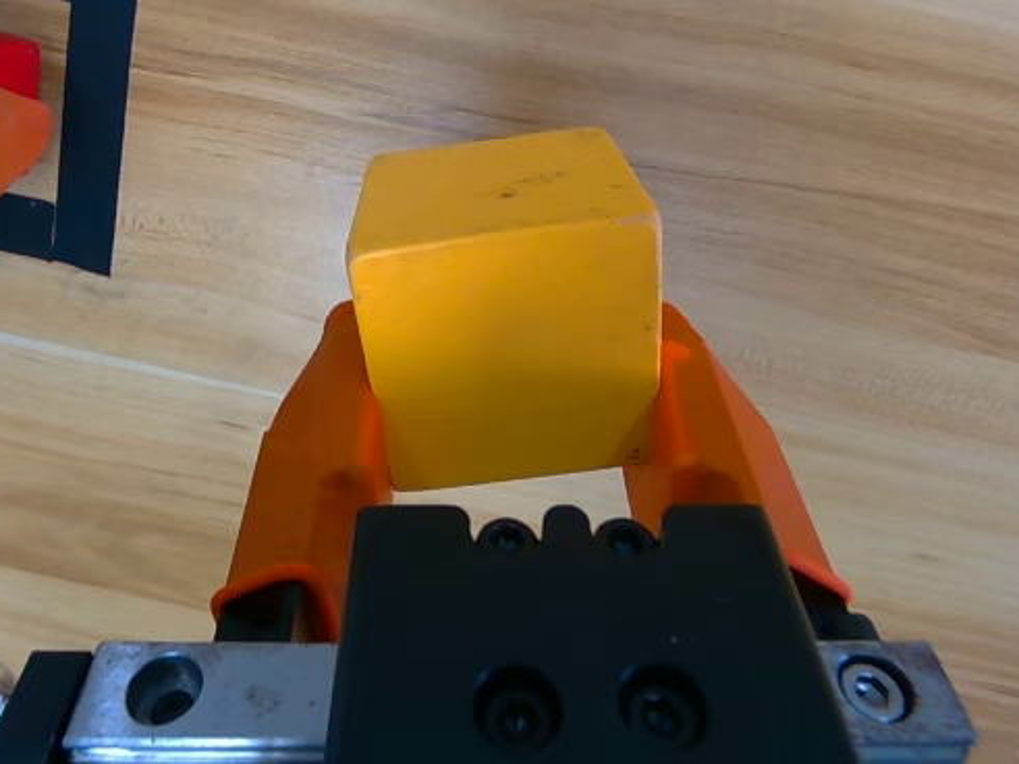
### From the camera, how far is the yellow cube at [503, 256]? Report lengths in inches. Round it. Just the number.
4

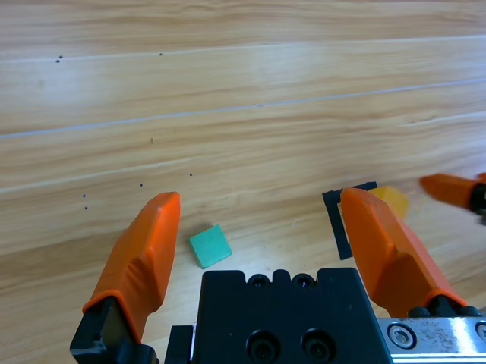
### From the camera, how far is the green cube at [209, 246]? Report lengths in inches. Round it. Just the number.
14

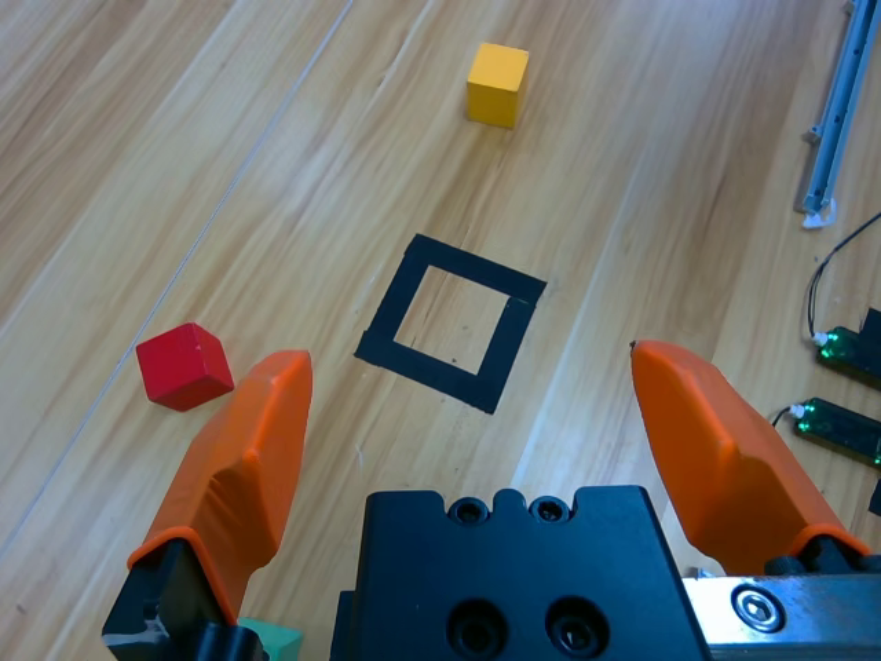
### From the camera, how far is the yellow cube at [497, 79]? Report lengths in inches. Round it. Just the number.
15

